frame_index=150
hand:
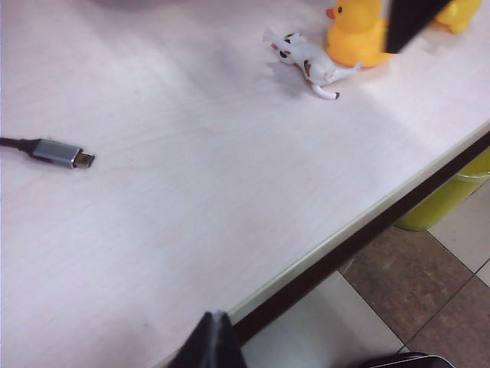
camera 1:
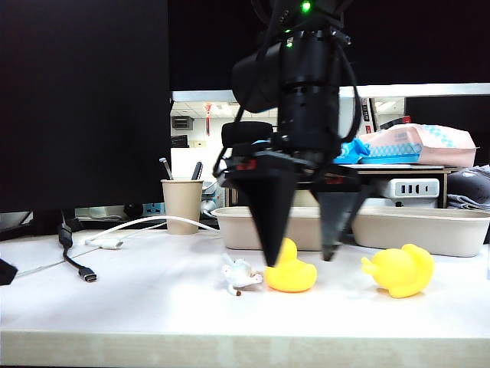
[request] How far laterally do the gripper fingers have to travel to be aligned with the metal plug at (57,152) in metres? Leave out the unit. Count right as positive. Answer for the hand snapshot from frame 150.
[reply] -0.088
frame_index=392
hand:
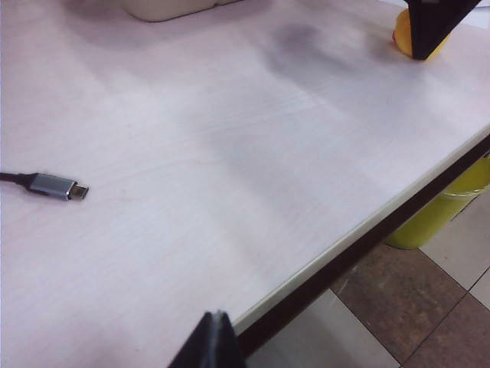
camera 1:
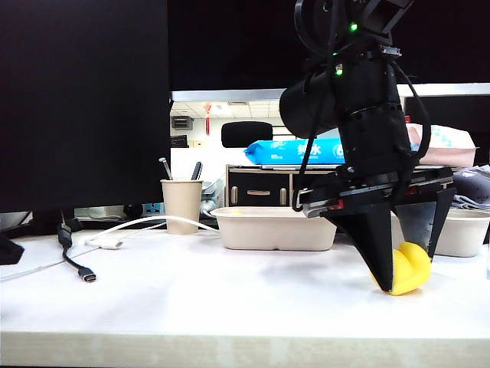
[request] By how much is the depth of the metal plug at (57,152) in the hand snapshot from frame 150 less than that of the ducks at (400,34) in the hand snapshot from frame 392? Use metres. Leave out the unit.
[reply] 0.111
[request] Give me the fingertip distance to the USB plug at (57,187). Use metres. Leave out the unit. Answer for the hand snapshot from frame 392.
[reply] 0.134
